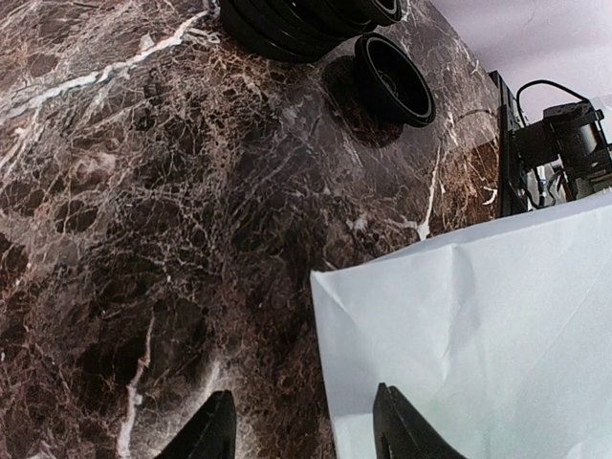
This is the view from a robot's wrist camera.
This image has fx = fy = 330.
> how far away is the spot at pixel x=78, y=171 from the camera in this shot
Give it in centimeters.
Approximately 12.1 centimeters.
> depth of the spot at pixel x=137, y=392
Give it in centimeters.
Approximately 11.6 centimeters.
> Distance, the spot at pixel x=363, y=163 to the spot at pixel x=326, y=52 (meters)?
Approximately 0.079 meters.
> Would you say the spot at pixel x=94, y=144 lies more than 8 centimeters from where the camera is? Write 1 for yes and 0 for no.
1
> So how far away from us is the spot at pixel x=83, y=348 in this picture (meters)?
Approximately 0.108 meters.
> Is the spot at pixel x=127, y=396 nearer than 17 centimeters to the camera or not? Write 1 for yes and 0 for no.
1
